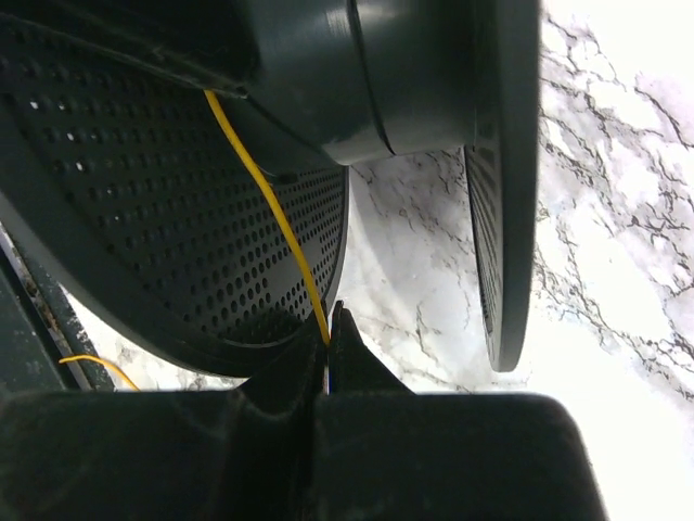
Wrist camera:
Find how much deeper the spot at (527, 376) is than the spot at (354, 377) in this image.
It's 5.4 inches farther away.

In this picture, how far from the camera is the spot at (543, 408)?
About 1.3 inches.

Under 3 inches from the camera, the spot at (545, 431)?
Yes.

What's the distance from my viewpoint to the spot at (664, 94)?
That's 7.8 inches.

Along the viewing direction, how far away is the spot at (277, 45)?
It's roughly 3.7 inches from the lens.

